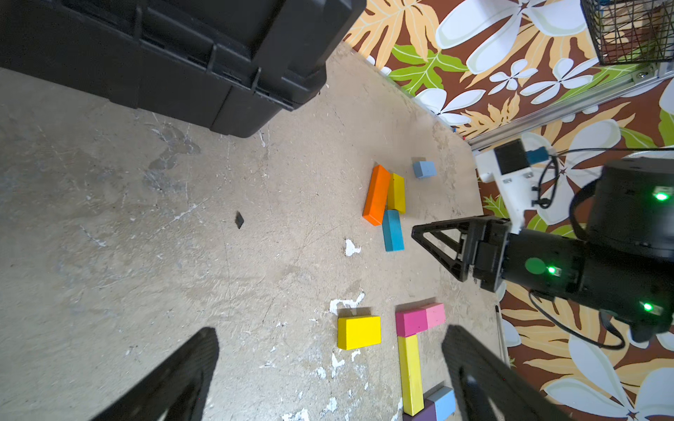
> Tell me whether the point at (467, 38) is closer to the camera than the point at (490, 160). Answer yes or no.
no
> The point at (544, 122) and the point at (375, 101): which one is nearer to the camera?
the point at (375, 101)
> Camera-to-point at (180, 31) range? No need to be exact. Say it as you would aloud.
twelve centimetres
> How much is the distance from the point at (490, 160) to the point at (227, 359)? No need to be exact. Say it as you would aloud.
thirty-two centimetres
